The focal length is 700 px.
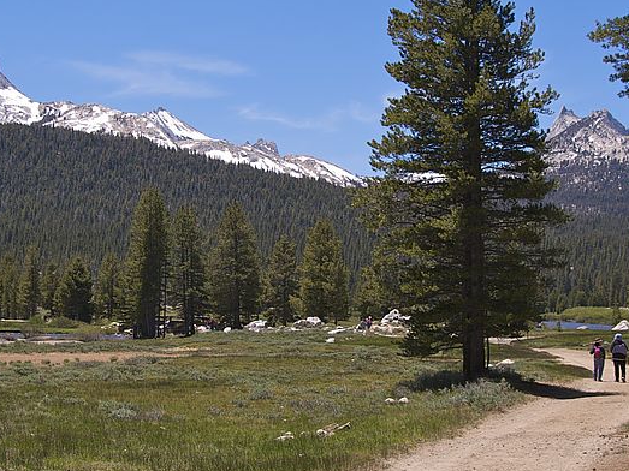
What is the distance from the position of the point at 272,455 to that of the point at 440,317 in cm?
1235

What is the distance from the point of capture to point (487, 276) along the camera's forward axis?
26256 millimetres

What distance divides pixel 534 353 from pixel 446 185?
2829cm

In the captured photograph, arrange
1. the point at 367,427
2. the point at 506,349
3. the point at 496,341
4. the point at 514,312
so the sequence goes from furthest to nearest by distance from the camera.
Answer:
the point at 496,341
the point at 506,349
the point at 514,312
the point at 367,427

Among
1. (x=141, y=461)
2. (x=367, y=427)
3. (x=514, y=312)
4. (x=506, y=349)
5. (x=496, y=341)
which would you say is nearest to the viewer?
(x=141, y=461)

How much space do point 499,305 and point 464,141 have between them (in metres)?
6.14

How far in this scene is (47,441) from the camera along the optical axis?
55.6 feet

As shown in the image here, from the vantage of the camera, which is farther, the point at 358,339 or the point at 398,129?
the point at 358,339

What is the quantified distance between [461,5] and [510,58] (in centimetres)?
268

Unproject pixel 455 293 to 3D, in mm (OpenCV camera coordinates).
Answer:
(5241, 2173, 25957)

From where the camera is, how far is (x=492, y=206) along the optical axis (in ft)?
85.8

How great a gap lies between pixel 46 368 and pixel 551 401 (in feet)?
91.4

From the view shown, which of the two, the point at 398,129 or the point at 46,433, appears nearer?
the point at 46,433

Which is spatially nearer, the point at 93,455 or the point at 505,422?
the point at 93,455

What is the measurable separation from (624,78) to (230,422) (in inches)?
585

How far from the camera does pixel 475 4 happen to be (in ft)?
86.7

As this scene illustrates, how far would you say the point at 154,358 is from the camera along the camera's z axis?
46855 millimetres

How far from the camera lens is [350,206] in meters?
26.7

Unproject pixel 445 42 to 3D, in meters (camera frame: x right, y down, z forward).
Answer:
(4.79, -7.03, 25.71)

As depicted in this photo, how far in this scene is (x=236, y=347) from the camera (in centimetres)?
5936

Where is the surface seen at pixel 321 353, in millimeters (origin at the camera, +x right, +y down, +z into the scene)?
(529, 8443, 49702)

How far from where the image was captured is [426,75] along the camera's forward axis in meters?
26.4

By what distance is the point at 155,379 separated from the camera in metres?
33.8
